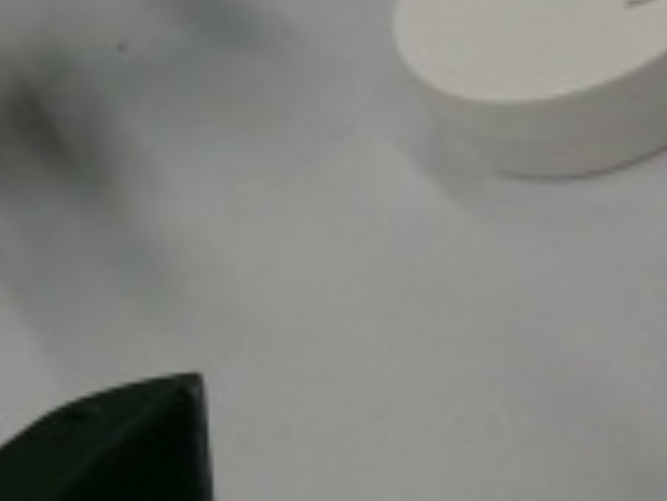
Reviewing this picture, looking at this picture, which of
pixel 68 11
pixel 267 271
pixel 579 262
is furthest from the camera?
pixel 68 11

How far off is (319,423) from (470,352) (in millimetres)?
42

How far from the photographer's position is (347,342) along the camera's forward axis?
0.897 feet

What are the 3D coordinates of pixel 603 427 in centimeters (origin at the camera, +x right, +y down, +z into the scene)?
(6.0, 4.0, 22.2)

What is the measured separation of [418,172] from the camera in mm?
300

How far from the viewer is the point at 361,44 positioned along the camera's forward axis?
35.0 cm

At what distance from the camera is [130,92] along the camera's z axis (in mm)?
392

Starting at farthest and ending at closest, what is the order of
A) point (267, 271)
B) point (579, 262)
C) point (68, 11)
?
point (68, 11)
point (267, 271)
point (579, 262)

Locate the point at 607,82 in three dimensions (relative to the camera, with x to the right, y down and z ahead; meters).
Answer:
(0.066, -0.041, 0.244)

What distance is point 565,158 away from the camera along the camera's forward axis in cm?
26.4

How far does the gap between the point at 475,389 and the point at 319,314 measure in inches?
2.21

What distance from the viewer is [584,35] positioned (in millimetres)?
258

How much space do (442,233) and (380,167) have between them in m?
0.037

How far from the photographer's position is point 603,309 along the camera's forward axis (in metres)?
0.241

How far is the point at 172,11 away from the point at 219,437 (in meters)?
0.196

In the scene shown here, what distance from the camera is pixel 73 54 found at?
0.426 meters

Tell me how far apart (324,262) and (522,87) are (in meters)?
0.076

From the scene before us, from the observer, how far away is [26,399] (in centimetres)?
31.6

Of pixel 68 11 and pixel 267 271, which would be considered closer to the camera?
pixel 267 271

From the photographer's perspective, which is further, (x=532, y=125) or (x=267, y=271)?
(x=267, y=271)

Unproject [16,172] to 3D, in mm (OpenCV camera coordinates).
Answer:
(-104, -26, 392)

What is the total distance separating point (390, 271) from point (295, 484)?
6.3 centimetres
